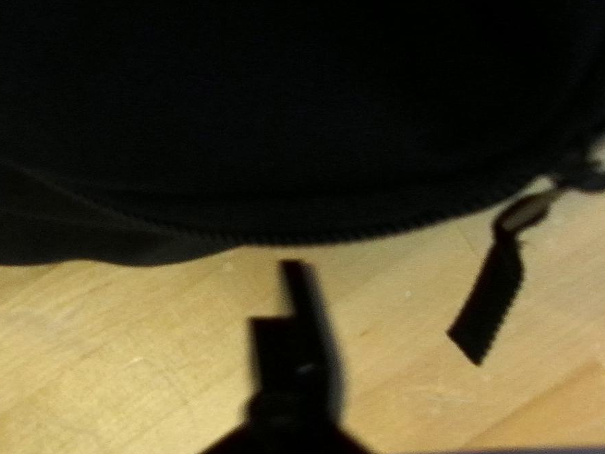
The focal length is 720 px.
Depth estimate for point (182, 337), please.

Its depth is about 21.4 cm.

Estimate how far from the lens point (208, 436) is.

Close to 21.3 cm.

Of point (348, 288) and point (294, 372), which has the smaller depth?

Point (294, 372) is in front.

Looking at this photo, what's the depth of point (65, 283)?

Looks like 21.1 cm.

Find the distance between point (563, 203) and the camera.

Looks like 23.1 cm.

